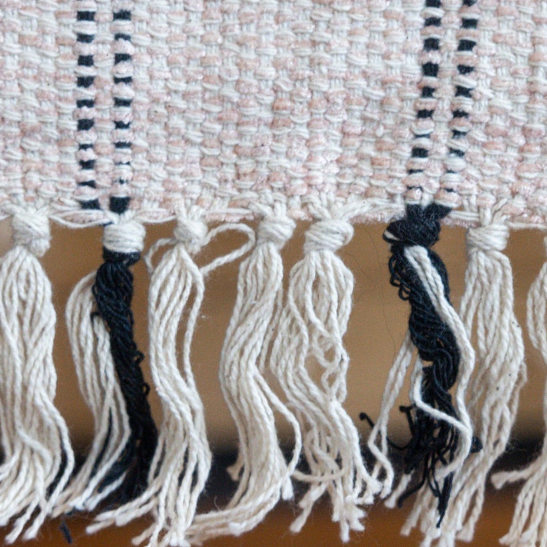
the black tassel at pixel (430, 350) depth from viewpoint (metres):
0.233
camera-to-pixel (194, 231) distance (metres):
0.232
pixel (40, 117) depth (metres):
0.232
depth of pixel (102, 306) (metres):
0.233
pixel (217, 524) depth value (metres):
0.238
real distance pixel (102, 306) to the black tassel at pixel (430, 350) (metres):
0.070
